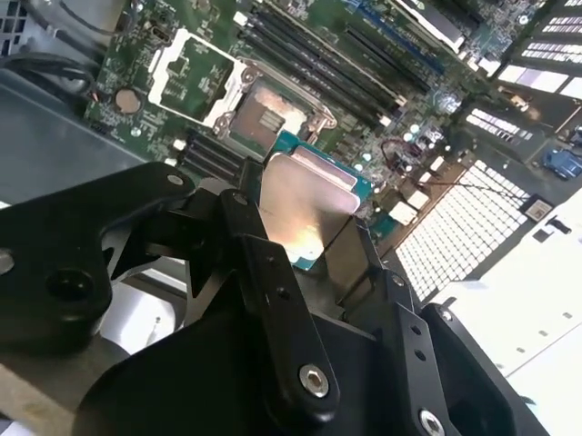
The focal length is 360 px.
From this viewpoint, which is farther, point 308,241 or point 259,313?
point 308,241

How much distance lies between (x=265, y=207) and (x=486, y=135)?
0.735ft

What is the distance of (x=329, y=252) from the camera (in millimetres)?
153

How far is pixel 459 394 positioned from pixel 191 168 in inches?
11.87

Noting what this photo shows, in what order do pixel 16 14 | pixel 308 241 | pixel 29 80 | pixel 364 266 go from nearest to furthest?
pixel 364 266
pixel 308 241
pixel 16 14
pixel 29 80

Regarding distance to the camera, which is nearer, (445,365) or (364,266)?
(445,365)

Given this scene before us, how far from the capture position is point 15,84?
31.0 centimetres

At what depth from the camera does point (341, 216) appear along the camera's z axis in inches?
5.82

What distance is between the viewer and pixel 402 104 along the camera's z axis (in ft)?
0.993

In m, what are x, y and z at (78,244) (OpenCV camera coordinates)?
(-0.041, 0.005, 0.069)

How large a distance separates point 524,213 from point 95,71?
0.360 m

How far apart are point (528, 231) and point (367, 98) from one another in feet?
0.548

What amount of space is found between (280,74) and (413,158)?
0.147 m

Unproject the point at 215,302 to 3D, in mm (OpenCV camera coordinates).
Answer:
(-18, 21, 89)

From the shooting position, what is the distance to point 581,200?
202mm

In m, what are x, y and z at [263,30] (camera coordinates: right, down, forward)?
(-0.022, -0.151, 0.288)

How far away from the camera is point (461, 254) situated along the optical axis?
10.63 inches

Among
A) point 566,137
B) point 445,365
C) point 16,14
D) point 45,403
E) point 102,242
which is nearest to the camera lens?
point 45,403

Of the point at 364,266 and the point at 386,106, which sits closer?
the point at 364,266

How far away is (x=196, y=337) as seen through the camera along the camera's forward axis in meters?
0.069

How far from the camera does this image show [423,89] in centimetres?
31.1

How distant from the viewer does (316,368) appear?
6.4 cm

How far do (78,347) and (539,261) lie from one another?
252mm
